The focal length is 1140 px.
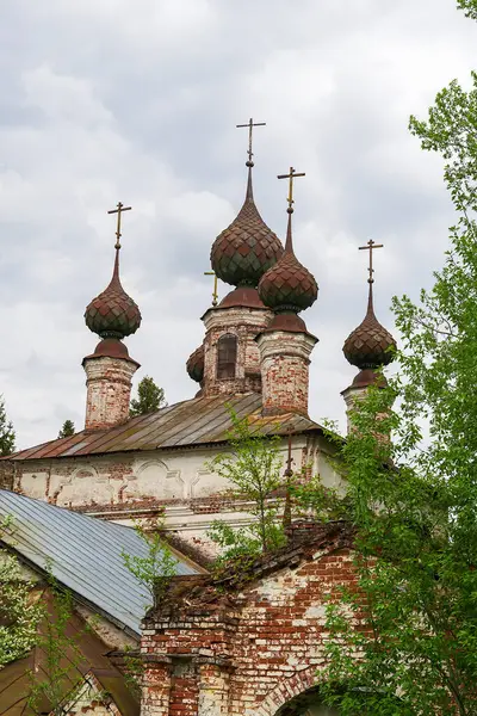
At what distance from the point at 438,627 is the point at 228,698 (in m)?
2.19

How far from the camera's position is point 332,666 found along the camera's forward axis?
8641mm

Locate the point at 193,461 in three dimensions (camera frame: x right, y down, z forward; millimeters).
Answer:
(-798, 1842, 20422)

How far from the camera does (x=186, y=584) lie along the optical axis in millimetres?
10430

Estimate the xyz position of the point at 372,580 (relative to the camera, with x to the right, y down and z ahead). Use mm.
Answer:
(1042, 1727, 8883)

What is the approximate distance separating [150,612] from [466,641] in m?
3.36

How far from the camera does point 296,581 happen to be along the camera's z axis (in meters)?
9.86

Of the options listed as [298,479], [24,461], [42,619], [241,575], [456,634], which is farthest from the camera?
[24,461]

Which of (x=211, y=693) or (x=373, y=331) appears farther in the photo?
(x=373, y=331)

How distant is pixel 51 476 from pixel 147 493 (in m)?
2.24

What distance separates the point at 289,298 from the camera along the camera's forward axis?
21484 millimetres

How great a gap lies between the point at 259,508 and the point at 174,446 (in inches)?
193

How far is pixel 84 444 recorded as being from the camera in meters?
22.1

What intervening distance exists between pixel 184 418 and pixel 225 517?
10.6 ft

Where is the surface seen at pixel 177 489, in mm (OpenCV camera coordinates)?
(-1091, 2340, 20312)

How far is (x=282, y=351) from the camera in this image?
21.0 meters

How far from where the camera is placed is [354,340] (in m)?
24.6

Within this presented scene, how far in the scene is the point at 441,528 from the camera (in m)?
8.77

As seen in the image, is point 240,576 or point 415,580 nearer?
point 415,580

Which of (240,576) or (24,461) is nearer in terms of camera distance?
(240,576)

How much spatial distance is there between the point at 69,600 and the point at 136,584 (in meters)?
2.94

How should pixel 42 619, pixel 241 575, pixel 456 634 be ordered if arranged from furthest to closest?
pixel 42 619, pixel 241 575, pixel 456 634

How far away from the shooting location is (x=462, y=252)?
31.9 ft
